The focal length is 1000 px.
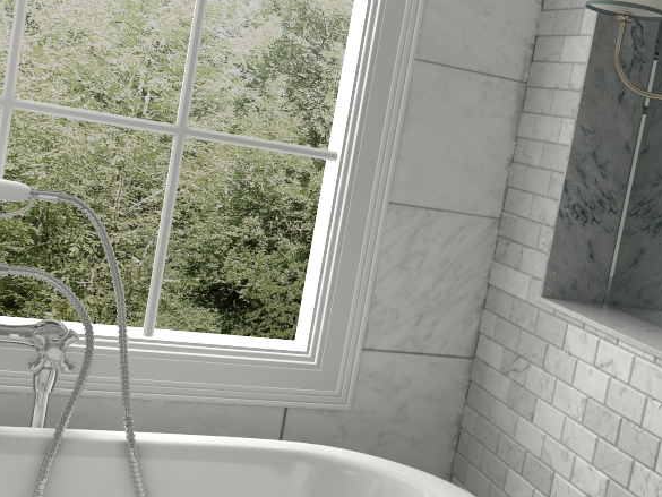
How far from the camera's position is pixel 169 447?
7.18ft

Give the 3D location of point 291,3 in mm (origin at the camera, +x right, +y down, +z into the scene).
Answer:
(-294, -1833, 7520)

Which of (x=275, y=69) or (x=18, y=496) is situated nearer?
(x=18, y=496)

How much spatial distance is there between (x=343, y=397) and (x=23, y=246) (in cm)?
517

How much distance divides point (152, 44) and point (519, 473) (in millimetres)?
5534

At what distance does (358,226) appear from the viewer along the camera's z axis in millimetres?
2527

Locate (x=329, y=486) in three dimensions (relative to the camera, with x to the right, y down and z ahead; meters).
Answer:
(0.00, 0.53, 2.25)

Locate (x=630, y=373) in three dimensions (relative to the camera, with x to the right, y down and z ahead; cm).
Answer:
(62, 26, 205)

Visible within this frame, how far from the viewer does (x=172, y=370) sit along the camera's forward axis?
8.04 feet

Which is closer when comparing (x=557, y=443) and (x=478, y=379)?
(x=557, y=443)

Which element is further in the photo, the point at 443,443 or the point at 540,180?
the point at 443,443

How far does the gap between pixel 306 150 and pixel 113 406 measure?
0.76 metres

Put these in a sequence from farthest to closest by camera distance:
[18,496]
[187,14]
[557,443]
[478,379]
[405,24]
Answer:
1. [187,14]
2. [478,379]
3. [405,24]
4. [557,443]
5. [18,496]

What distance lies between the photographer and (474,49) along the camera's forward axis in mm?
2536

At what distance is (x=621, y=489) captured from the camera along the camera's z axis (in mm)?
2037

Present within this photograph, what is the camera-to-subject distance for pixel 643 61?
2376mm

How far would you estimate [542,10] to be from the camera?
2576mm

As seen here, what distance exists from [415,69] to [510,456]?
992mm

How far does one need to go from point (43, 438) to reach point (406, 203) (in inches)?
40.5

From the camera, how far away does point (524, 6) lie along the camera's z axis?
8.39 ft

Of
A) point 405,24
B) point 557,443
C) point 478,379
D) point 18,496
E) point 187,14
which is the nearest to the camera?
point 18,496

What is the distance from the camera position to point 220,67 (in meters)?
7.45

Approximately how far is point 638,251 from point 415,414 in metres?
0.74
